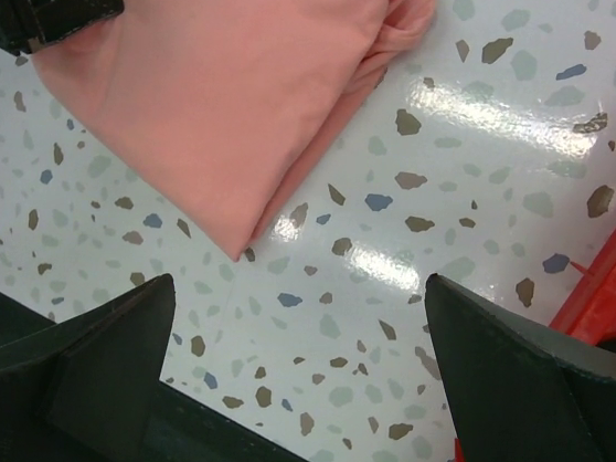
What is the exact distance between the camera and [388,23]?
26.9 centimetres

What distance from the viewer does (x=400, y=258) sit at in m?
0.31

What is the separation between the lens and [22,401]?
0.07 meters

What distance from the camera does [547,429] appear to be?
7.6 cm

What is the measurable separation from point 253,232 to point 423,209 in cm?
12.3

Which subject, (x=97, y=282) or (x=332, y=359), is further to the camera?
(x=97, y=282)

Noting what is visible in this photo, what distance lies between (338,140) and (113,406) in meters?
0.24

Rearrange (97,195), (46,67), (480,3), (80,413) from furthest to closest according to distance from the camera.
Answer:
1. (97,195)
2. (46,67)
3. (480,3)
4. (80,413)

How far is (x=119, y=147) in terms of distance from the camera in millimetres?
326

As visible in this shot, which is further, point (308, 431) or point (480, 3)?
point (308, 431)

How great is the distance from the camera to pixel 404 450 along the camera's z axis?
32.7 centimetres

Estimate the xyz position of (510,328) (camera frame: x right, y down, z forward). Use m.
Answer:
(0.044, 0.021, 0.094)

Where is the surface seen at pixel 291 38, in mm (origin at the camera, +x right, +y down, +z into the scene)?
(-10, -123, 278)

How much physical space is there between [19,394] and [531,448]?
3.53 inches

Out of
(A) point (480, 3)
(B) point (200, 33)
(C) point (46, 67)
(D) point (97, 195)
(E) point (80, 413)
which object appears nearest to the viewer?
(E) point (80, 413)

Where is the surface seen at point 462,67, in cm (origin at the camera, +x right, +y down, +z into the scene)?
(9.9, -10.5, 27.9)

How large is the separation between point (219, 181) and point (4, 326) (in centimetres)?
30.7

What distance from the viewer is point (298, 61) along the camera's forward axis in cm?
27.8

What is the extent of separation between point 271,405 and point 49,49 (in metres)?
0.33

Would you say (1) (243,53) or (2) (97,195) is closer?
(1) (243,53)

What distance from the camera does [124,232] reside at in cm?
37.6

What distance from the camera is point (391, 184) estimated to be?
303mm

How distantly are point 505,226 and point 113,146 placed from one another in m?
0.29
